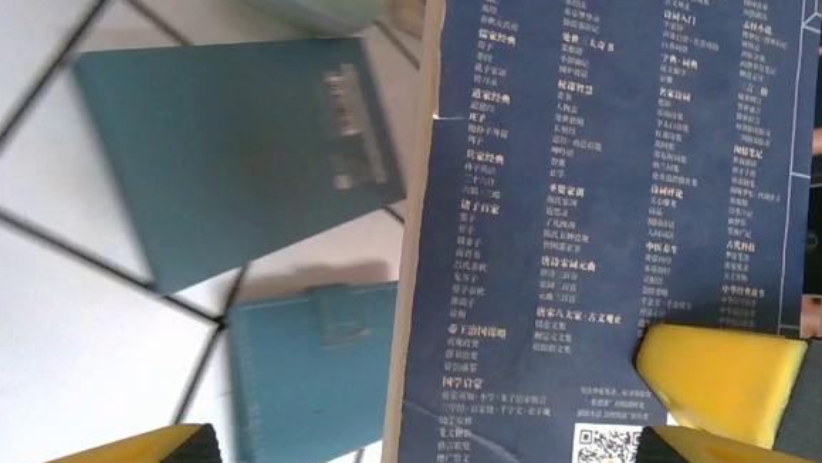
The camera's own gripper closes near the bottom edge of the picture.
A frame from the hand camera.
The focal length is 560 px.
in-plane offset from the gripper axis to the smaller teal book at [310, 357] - left 0.05 m, down 0.08 m
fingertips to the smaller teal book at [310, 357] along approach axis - 0.13 m
